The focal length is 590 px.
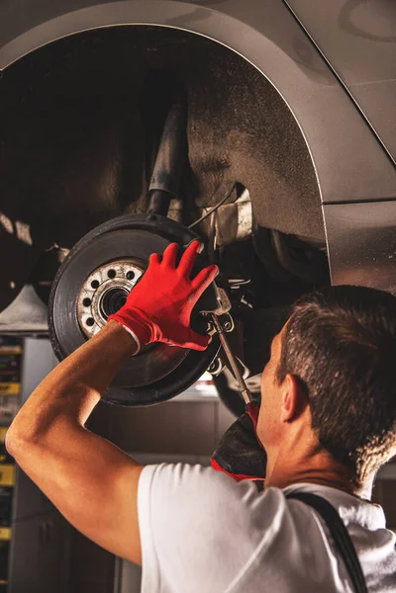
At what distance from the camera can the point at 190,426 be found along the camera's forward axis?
446 centimetres

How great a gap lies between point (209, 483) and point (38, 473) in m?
0.21

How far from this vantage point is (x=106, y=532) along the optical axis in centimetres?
66

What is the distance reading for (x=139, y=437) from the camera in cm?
458

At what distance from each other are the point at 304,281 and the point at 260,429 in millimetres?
756

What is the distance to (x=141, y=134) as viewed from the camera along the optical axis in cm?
140

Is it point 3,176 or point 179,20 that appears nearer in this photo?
point 179,20

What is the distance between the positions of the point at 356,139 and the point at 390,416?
1.41ft

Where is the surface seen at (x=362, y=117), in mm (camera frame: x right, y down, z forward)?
(251, -274, 896)

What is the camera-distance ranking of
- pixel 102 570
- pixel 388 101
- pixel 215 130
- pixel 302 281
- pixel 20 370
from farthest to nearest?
pixel 102 570, pixel 20 370, pixel 302 281, pixel 215 130, pixel 388 101

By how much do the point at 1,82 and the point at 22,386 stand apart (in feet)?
8.77

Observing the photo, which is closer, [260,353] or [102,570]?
[260,353]

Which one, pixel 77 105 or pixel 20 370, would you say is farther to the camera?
pixel 20 370

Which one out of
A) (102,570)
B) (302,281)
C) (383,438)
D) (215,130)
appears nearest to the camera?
(383,438)

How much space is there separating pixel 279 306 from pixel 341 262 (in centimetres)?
47

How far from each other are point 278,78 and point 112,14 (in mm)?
322

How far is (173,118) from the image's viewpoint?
1291mm

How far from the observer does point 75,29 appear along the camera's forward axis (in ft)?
3.39

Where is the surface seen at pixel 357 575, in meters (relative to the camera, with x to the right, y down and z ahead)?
(0.17, 0.30, 0.62)

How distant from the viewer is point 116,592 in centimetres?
371

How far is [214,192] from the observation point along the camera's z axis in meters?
1.34

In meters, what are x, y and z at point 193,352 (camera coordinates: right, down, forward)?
(-0.01, 0.10, 1.08)

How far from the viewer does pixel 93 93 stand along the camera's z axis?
1.31 m
